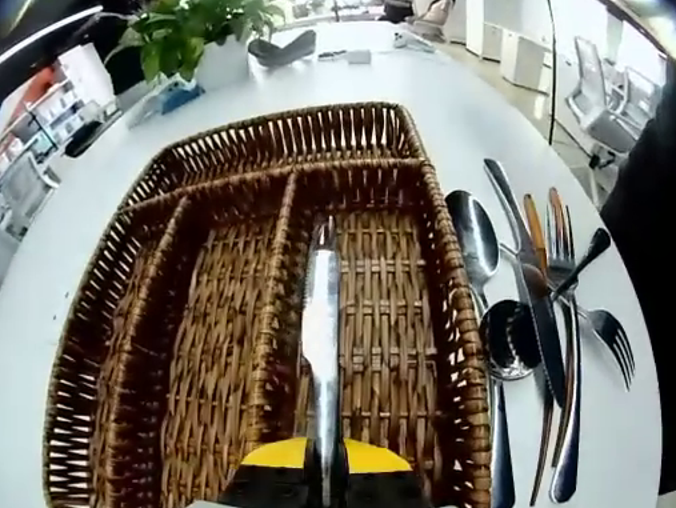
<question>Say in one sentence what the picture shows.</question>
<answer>A gripper holds a silver knife over a divided wicker tray on a white table, with more cutlery lying to the right of the tray.</answer>
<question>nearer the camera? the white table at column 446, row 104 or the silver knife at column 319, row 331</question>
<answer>the silver knife</answer>
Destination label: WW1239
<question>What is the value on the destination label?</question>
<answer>The destination label is WW1239.</answer>
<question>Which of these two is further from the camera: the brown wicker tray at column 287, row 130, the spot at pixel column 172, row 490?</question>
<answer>the brown wicker tray at column 287, row 130</answer>
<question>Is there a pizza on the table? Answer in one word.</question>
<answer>No</answer>
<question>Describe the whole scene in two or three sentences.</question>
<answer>A brown wicker tray with several compartments sits on a white table, and a gripper with yellow parts holds a knife above it. Spoons, forks and other utensils lie in a loose pile to the right of the tray. A leafy green plant in a white pot stands at the back, with office chairs visible beyond the table.</answer>
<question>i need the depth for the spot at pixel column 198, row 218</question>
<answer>19.6 cm</answer>
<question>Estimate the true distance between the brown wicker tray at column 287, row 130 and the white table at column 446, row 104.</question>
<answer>23.3 cm</answer>
